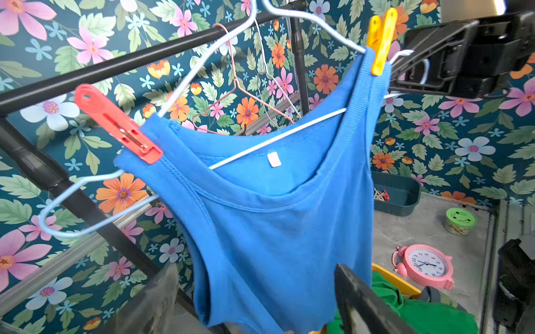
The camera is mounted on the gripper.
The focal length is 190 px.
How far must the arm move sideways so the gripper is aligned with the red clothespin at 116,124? Left by 10.1 cm
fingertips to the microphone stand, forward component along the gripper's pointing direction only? Not in the image
